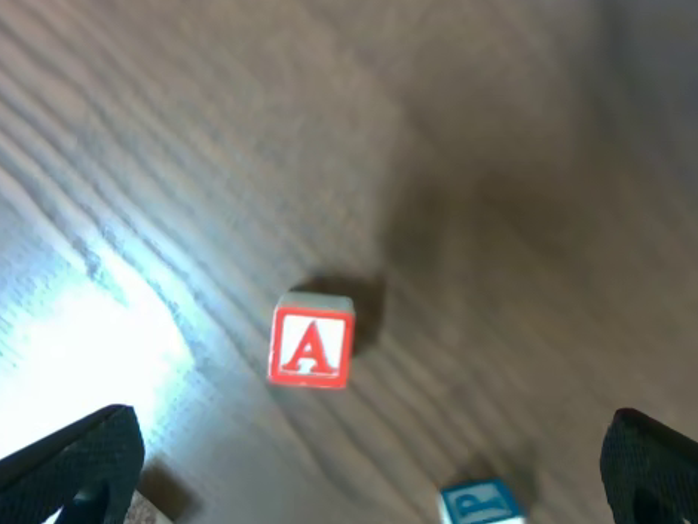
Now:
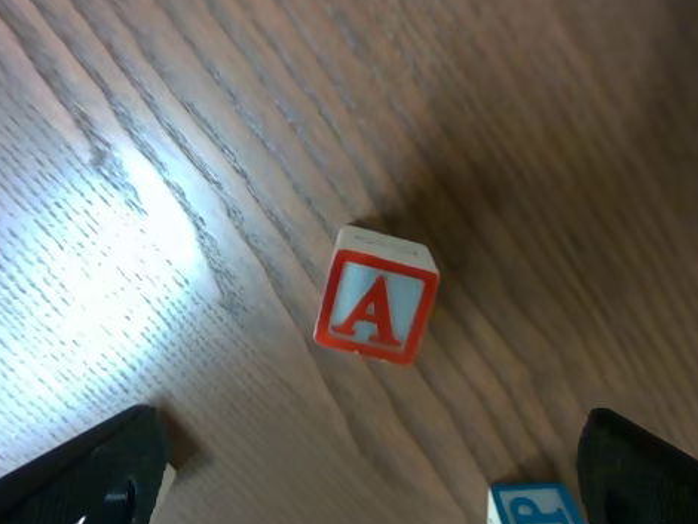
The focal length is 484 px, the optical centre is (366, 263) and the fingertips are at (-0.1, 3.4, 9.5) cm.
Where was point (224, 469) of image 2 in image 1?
[214, 514]
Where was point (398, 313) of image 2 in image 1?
[329, 348]
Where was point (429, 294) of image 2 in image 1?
[350, 330]
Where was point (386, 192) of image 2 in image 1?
[314, 264]
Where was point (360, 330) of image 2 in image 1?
[303, 365]
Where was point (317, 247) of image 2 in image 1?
[265, 312]
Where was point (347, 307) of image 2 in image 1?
[290, 349]
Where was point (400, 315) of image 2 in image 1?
[331, 349]
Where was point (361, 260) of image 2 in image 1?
[297, 313]
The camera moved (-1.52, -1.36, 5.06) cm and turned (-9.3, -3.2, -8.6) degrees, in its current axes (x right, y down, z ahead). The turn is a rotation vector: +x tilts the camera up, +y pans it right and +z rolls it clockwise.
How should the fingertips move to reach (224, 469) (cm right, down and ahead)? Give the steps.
In image 1: (214, 514)
Lens distortion: small
Corrected for the turn = (214, 514) rotated by (9.3, 3.2, 8.6) degrees = (224, 397)
Disparity in y = 397 - 469 = -72 px
Pixels from centre = 397 - 263 = 134 px
Depth = (focal length · move down - pixels from centre · move ahead) / disparity = (484 · (-1.36) - 134 · 5.06) / (-72) = (-658.24 - 678.04) / (-72) = -1336.28 / (-72) = 18.6 cm
Right of the camera = (x - centre x) · depth / focal length = (224 - 366) · 18.6 / 484 = -5.5 cm
Down from the camera = (y - centre y) · depth / focal length = (469 - 263) · 18.6 / 484 = 7.9 cm
From the fingertips = (right, down, depth) - fingertips = (-5.5, 7.9, 18.6) - (-0.1, 3.4, 9.5) = (-5.4, 4.5, 9.1) cm
Between the fingers? no
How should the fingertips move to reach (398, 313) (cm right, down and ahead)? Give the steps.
In image 1: (329, 348)
Lens distortion: small
Corrected for the turn = (329, 348) rotated by (9.3, 3.2, 8.6) degrees = (350, 264)
Disparity in y = 264 - 313 = -49 px
Pixels from centre = 264 - 263 = 1 px
Depth = (focal length · move down - pixels from centre · move ahead) / disparity = (484 · (-1.36) - 1 · 5.06) / (-49) = (-658.24 - 5.06) / (-49) = -663.3 / (-49) = 13.5 cm
Right of the camera = (x - centre x) · depth / focal length = (398 - 366) · 13.5 / 484 = 0.9 cm
Down from the camera = (y - centre y) · depth / focal length = (313 - 263) · 13.5 / 484 = 1.4 cm
From the fingertips = (right, down, depth) - fingertips = (0.9, 1.4, 13.5) - (-0.1, 3.4, 9.5) = (1.0, -2.0, 4.0) cm
Between the fingers? no
